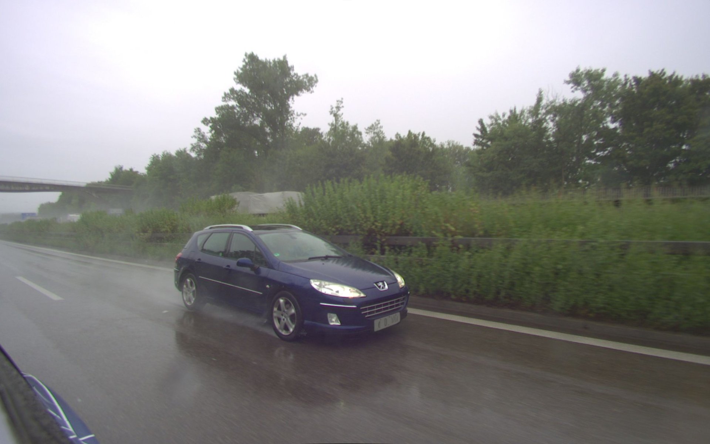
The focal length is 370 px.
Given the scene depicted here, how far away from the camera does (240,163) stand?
57943 millimetres

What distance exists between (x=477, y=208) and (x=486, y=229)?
0.45 metres

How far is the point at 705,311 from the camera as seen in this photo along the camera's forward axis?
4.53m

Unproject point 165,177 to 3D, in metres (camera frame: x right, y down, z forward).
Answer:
(-36.98, -8.53, 74.06)

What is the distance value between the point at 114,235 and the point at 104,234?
49.9 inches

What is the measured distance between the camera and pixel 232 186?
2326 inches

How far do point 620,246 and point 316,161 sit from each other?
124 ft

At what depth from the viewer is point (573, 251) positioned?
5647 mm

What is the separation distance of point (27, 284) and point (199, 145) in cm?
6703

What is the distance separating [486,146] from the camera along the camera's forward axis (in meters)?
28.7

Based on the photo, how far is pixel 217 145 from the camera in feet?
256

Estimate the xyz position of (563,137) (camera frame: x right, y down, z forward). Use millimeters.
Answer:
(14946, -5648, 25749)

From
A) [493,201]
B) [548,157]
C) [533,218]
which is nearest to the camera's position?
[533,218]

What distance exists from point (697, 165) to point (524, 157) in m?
9.15

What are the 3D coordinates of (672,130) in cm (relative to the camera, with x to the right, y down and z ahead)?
(1834, -499, 2094)

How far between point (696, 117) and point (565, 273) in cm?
2321

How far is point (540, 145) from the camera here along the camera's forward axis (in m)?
27.0

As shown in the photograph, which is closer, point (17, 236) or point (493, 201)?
point (493, 201)

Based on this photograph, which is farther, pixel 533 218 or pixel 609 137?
pixel 609 137

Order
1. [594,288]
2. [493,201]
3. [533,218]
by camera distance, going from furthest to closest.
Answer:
[493,201], [533,218], [594,288]

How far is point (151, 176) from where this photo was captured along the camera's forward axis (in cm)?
7894

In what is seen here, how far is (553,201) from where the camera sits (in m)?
6.91

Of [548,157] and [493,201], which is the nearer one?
[493,201]
